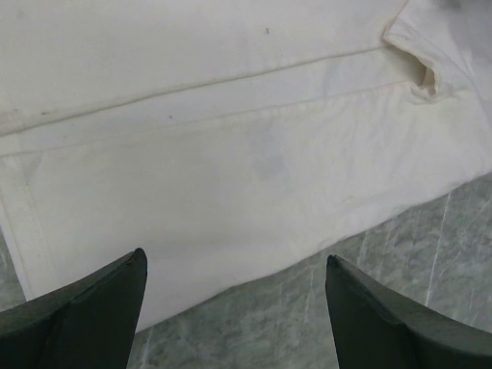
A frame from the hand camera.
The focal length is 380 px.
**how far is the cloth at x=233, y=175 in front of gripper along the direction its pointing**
5.4in

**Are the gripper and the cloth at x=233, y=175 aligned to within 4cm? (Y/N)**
N

